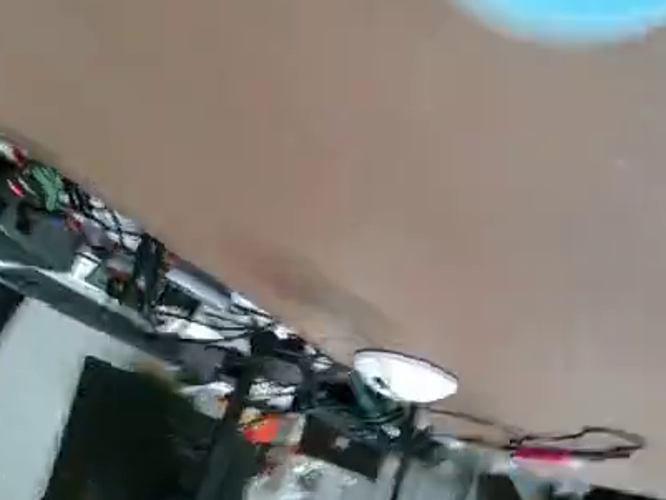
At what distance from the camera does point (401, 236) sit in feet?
1.663

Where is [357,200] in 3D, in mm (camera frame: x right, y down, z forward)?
(18, -36, 474)

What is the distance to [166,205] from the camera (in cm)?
59.2

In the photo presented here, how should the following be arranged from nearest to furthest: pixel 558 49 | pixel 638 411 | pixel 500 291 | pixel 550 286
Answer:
pixel 558 49
pixel 550 286
pixel 500 291
pixel 638 411

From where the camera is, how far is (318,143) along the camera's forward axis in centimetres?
42.0

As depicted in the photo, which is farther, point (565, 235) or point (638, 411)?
point (638, 411)

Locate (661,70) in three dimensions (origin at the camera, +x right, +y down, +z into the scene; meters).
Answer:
(0.143, -0.078, 0.283)

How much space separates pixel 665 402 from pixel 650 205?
388 millimetres

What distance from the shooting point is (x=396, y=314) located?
26.60 inches

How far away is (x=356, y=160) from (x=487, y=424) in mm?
722

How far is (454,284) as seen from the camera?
0.560 m

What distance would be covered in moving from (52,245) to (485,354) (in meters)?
0.498

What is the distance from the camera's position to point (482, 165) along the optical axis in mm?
386

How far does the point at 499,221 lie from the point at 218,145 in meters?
0.203

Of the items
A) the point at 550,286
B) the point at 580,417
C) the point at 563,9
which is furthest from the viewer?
the point at 580,417

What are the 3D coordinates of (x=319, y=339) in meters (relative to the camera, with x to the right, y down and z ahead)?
(-0.018, 0.120, 0.858)

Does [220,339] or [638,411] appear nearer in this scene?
[638,411]

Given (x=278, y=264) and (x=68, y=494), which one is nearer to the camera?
(x=68, y=494)

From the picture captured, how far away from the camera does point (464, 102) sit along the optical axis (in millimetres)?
341

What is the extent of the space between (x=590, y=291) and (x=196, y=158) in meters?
0.316

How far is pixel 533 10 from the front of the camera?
0.669ft

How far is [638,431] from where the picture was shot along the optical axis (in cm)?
79.7

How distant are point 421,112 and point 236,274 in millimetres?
398
